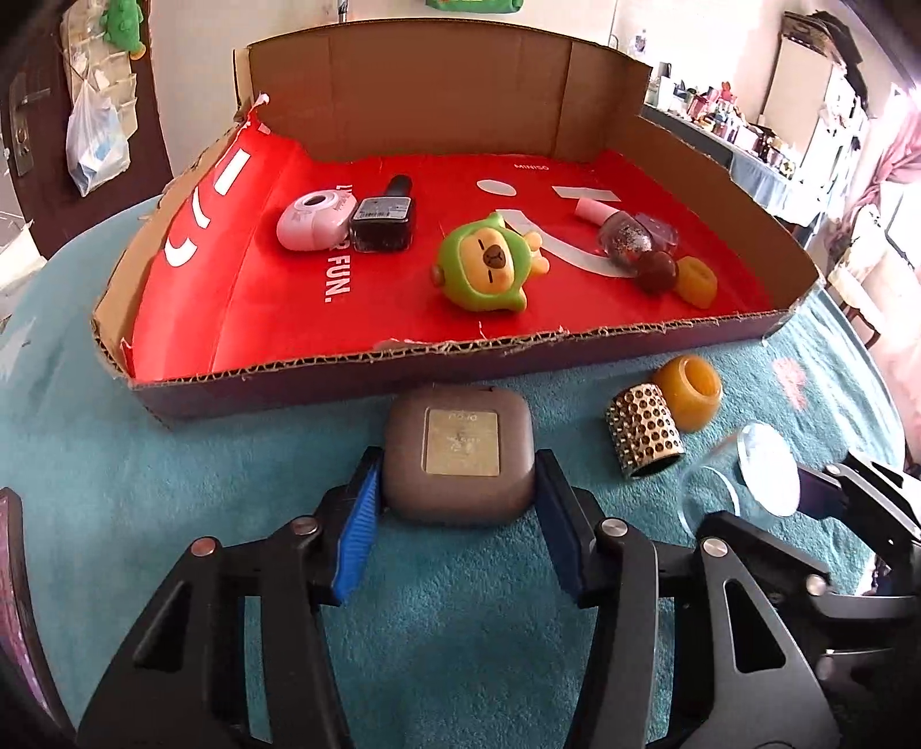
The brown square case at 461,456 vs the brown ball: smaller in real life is the brown ball.
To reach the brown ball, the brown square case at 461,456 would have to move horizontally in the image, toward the right.
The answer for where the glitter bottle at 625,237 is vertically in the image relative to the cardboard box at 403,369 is up.
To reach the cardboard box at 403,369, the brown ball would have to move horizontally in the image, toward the left.
